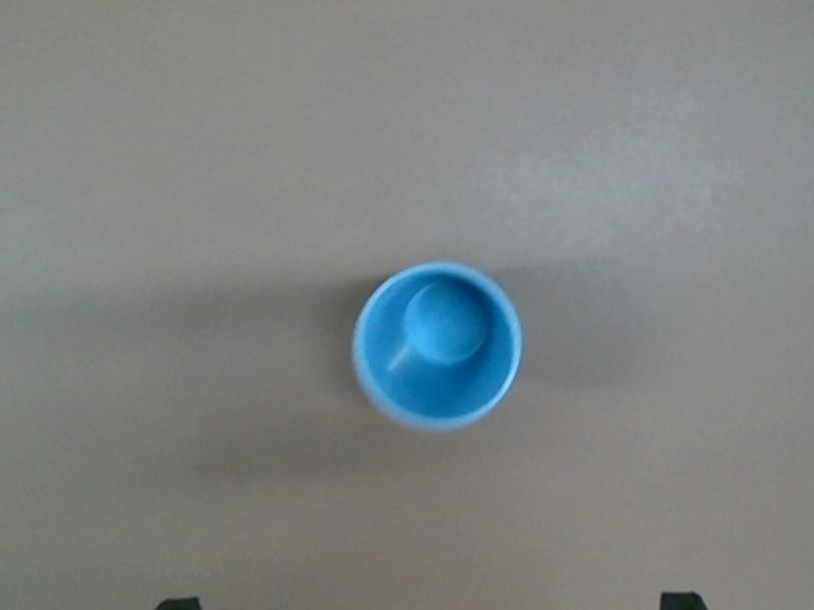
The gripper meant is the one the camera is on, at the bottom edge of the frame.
How far is it, along the gripper's heading, from the fingertips to the blue cup?
32.0 cm
up or down, tool frame, gripper line to the blue cup, how far
up: 1.9 cm
